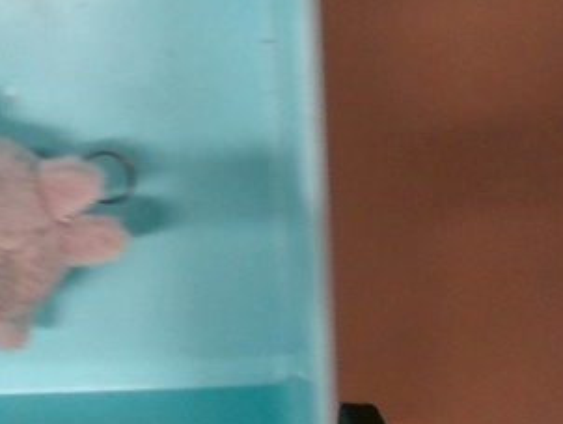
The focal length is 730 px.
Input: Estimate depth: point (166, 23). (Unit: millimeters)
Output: 285mm
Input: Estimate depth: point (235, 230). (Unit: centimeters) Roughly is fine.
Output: 32cm
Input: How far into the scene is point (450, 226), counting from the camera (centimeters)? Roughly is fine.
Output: 33cm
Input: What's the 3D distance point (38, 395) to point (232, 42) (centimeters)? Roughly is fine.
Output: 20cm
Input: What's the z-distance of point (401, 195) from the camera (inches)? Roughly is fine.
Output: 13in
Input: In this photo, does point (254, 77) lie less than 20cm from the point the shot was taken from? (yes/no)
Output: no
